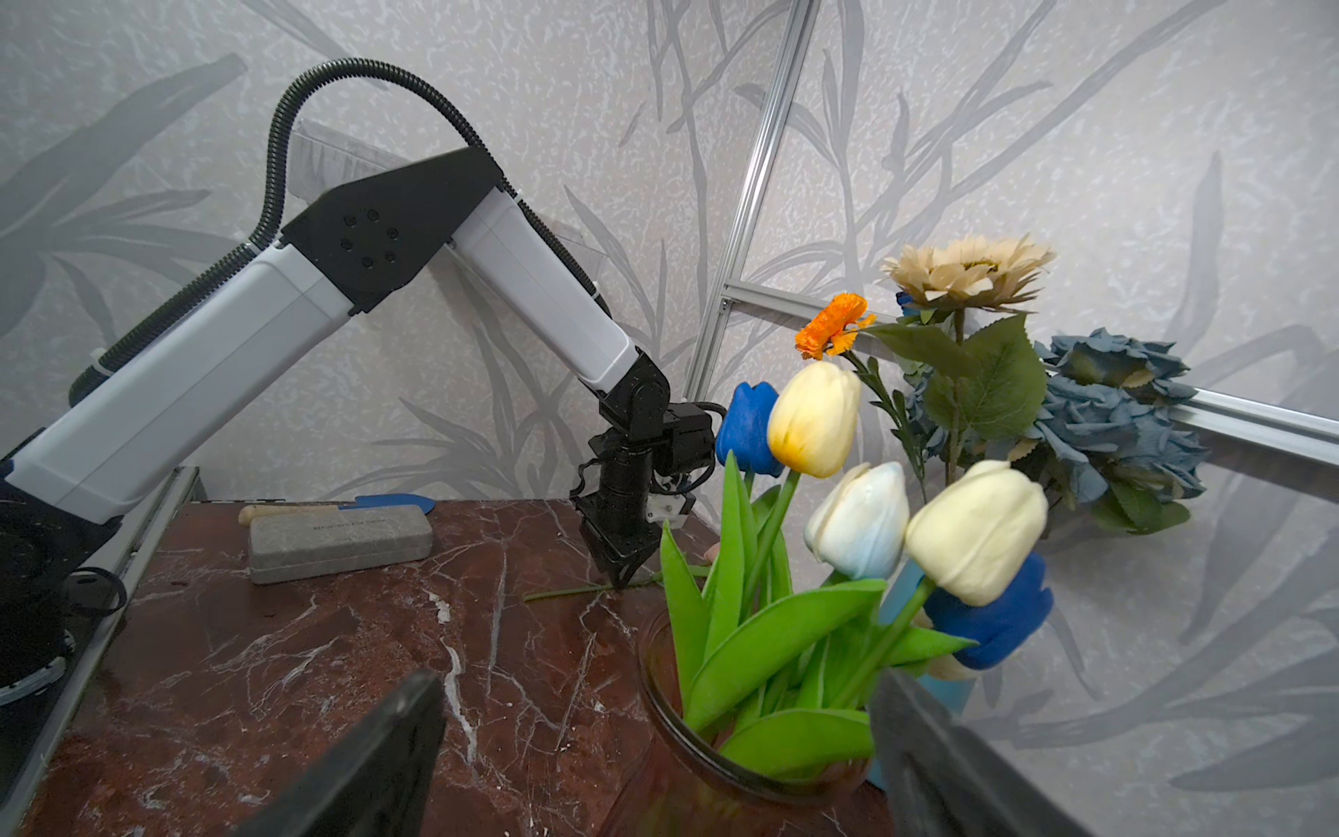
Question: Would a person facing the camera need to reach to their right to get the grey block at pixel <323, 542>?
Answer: yes

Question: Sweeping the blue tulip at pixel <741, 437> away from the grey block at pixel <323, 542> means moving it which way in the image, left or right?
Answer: right

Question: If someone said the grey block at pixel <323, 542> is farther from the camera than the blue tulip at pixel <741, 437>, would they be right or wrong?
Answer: right

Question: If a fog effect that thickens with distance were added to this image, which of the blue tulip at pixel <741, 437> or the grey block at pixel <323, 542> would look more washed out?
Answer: the grey block

